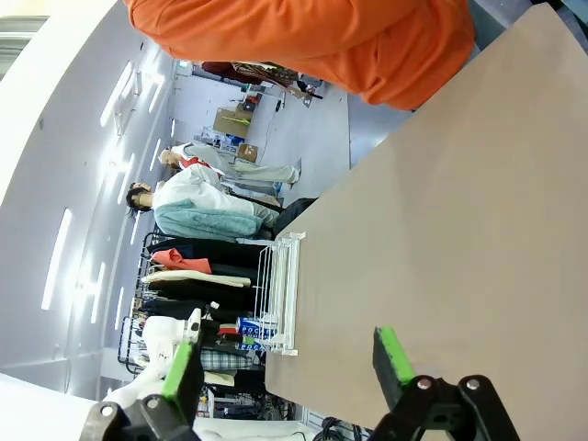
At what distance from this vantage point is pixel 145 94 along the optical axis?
4738 millimetres

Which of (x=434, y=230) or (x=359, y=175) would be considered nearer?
(x=434, y=230)

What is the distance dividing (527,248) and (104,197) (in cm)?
449.4

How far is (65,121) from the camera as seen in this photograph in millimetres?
2707

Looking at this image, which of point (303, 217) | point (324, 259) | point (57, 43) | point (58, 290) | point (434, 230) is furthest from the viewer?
point (58, 290)

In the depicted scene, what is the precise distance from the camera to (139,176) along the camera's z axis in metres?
4.832

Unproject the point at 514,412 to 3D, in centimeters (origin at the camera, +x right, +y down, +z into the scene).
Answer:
(26.1, 21.9, 28.8)

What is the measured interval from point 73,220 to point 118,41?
230.7cm

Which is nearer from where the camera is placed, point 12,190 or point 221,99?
point 12,190

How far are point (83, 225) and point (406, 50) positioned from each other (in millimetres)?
3949

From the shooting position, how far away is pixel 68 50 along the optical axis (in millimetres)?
2375

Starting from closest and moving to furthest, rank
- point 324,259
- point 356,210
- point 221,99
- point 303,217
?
point 356,210 → point 324,259 → point 303,217 → point 221,99

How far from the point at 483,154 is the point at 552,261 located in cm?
19.9

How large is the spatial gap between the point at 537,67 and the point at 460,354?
1.372 feet

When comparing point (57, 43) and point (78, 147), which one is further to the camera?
point (78, 147)

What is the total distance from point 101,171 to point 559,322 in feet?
14.639

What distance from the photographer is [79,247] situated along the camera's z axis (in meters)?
3.343

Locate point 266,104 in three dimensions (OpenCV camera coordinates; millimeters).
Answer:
(-485, -2146, 5540)

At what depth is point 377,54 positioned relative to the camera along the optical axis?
539 mm

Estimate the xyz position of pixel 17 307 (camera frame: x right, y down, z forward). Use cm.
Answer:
(-249.5, 72.4, 218.7)

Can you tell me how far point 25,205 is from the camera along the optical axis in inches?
89.40

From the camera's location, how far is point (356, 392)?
61.7cm

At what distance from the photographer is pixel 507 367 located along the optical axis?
322mm
